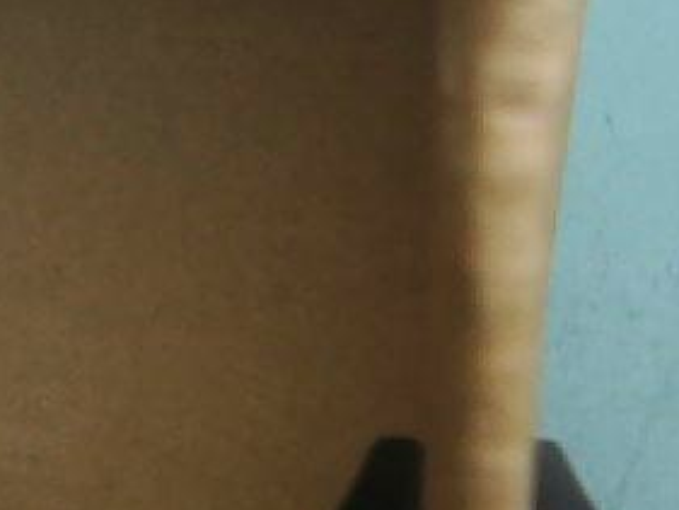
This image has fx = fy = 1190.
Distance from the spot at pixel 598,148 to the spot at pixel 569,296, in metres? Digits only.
0.052
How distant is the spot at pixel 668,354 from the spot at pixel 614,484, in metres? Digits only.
0.044
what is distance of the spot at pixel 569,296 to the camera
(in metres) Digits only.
0.377
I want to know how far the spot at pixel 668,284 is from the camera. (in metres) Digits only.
0.375
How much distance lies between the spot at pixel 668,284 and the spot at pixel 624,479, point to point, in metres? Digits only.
0.064
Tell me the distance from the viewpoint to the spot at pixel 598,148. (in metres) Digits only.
0.391
